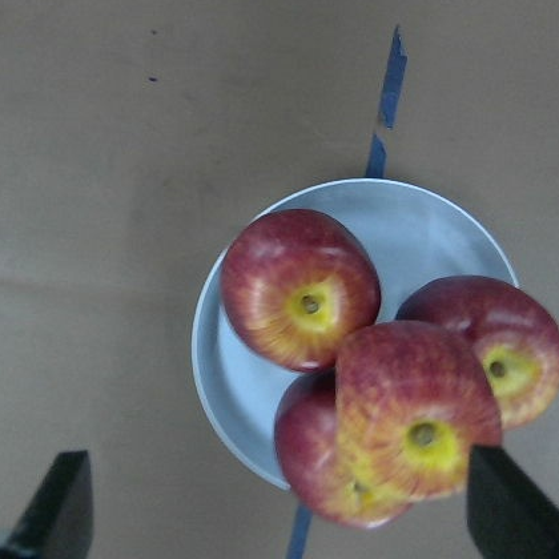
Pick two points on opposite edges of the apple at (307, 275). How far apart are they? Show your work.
Actual size ≈ 7.0 cm
Opposite edges: (245, 342), (349, 231)
Size in the image = √((349 − 245)² + (342 − 231)²) = 152 px
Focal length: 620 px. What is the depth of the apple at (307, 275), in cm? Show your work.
Depth = focal length × actual size / size in the image = 620 × 7.0 / 152 = 28.6 cm
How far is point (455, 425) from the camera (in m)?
0.221
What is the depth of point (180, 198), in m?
0.334
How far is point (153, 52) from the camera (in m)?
0.321
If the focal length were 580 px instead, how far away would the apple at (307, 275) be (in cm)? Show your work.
Depth = focal length × actual size / size in the image = 580 × 7.0 / 152 = 26.7 cm
